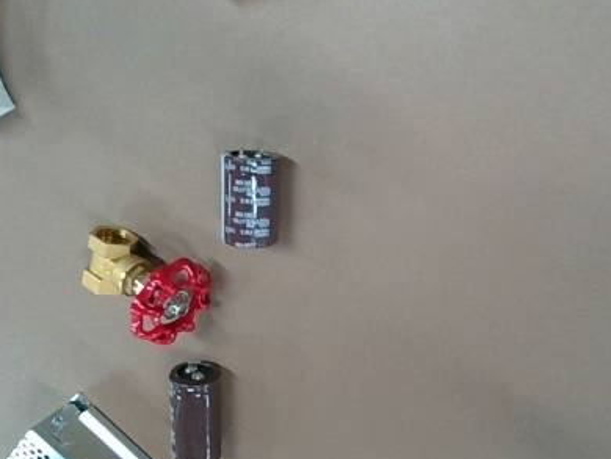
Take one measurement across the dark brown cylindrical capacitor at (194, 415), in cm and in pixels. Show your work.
Actual size ≈ 2.8 cm
Edges: (171, 415), (220, 415)
Size in pixels = 220 - 171 = 49 px
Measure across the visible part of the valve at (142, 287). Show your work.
Actual size ≈ 6.8 cm
Edges: (89, 262), (196, 314)
Size in pixels = √((196 - 89)² + (314 - 262)²) = 119 px
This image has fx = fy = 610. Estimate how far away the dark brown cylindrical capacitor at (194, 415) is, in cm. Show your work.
Depth = focal length · actual size / size in pixels = 610 · 2.8 / 49 = 34.9 cm
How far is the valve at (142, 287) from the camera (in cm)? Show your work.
Depth = focal length · actual size / size in pixels = 610 · 6.8 / 119 = 34.9 cm
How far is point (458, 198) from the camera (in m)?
0.308
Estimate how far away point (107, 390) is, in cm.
40.2
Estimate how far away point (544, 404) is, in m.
0.334
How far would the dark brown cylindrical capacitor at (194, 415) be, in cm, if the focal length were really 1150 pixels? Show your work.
Depth = focal length · actual size / size in pixels = 1150 · 2.8 / 49 = 65.7 cm
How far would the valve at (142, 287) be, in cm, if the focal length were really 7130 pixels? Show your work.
Depth = focal length · actual size / size in pixels = 7130 · 6.8 / 119 = 407.4 cm
